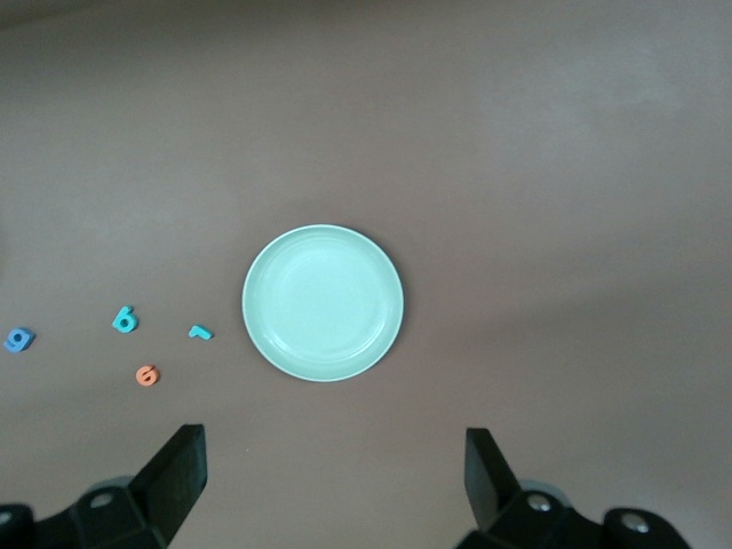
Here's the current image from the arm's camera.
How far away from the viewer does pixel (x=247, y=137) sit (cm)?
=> About 54.8cm
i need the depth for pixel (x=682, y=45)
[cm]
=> About 53.8cm
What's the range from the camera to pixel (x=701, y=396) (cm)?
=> About 59.7cm
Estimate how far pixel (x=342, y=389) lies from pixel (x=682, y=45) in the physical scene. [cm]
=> About 60.7cm
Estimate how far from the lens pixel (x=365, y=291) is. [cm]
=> About 57.0cm
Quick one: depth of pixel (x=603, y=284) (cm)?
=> About 57.6cm
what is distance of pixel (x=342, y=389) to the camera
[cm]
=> About 59.2cm
